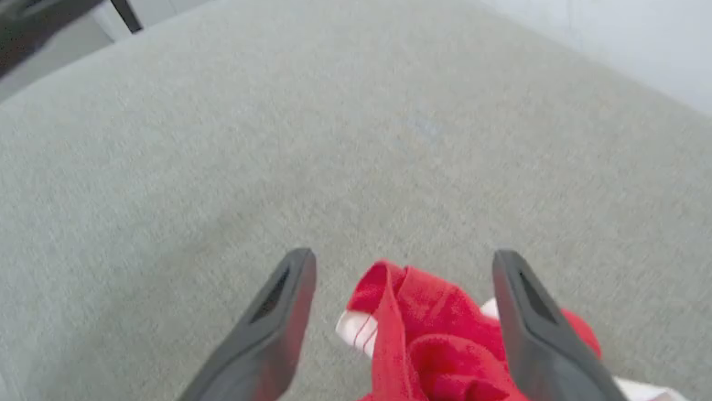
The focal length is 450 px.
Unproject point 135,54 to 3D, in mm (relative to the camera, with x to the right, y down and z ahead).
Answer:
(-198, -132, 425)

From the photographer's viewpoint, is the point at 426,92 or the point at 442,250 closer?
the point at 442,250

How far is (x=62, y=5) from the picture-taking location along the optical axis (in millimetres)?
215

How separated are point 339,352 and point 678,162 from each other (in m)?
0.256

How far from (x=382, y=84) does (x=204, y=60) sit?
0.160m

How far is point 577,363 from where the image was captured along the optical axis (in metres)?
0.072

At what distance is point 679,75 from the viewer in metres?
0.452

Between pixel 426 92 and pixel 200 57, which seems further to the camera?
pixel 200 57

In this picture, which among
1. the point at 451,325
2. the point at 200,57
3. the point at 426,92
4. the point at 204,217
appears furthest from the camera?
the point at 200,57

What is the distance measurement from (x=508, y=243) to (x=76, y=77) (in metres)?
0.400

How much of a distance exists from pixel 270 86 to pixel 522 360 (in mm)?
320

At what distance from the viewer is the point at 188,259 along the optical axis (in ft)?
0.909

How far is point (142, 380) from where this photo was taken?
0.800ft

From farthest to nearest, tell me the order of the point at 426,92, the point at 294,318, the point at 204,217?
the point at 426,92, the point at 204,217, the point at 294,318

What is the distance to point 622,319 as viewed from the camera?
8.44 inches

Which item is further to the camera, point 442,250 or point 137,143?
point 137,143

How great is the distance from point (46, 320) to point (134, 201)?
0.085 m

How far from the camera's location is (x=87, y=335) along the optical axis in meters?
0.264

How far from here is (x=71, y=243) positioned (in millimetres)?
302

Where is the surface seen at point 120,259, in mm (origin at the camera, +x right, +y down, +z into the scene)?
(-143, 36, 288)

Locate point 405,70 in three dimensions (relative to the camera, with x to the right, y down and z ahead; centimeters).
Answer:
(4.0, -10.5, 36.1)

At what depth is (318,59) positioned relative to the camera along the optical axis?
0.378 m

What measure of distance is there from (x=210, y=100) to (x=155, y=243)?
126 millimetres
